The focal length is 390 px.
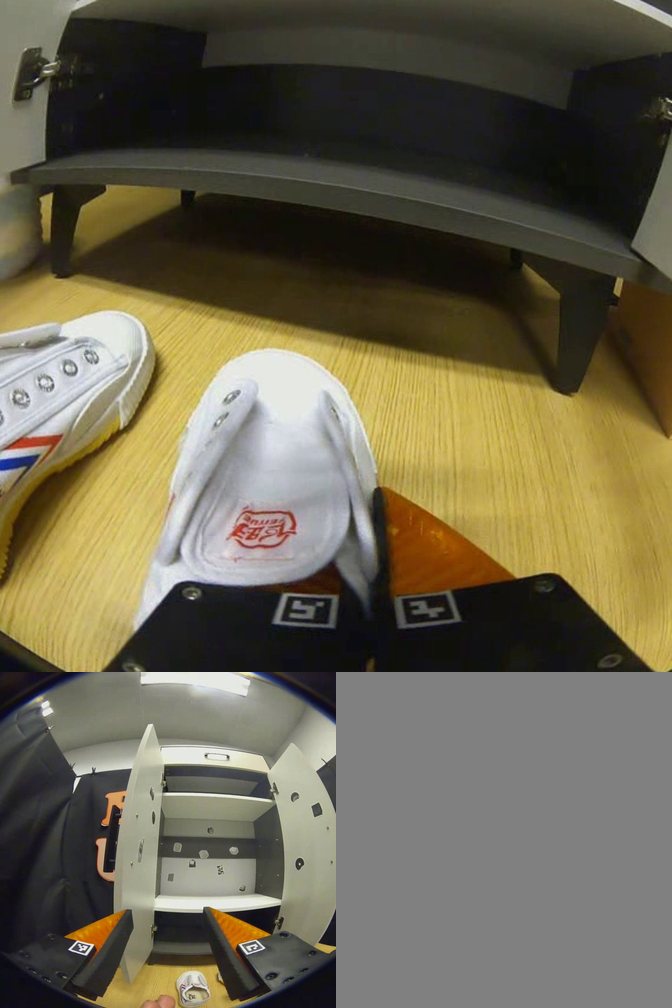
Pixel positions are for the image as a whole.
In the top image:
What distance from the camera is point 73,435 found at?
0.139m

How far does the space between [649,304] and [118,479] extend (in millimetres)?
440

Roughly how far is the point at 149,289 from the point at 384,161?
232 millimetres

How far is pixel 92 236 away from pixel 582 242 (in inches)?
18.77

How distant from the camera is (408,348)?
28.2cm

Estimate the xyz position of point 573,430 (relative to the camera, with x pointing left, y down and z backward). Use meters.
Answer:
(-0.168, 0.079, -0.223)

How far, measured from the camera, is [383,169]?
238mm

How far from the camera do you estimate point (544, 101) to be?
1.051 feet

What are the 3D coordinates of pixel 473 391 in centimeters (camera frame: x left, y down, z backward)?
(-9.7, 4.5, -25.2)

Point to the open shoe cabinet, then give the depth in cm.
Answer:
(334, 192), 18.6 cm

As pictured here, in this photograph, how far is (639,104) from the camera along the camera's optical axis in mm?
172

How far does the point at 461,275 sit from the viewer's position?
0.394 m

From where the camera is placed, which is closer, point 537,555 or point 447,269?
point 537,555

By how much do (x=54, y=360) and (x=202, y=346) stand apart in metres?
0.118

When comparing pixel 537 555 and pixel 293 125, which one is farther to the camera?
pixel 293 125

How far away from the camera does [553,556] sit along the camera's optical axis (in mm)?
144

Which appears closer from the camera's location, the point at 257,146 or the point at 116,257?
the point at 257,146

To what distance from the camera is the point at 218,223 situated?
423 mm
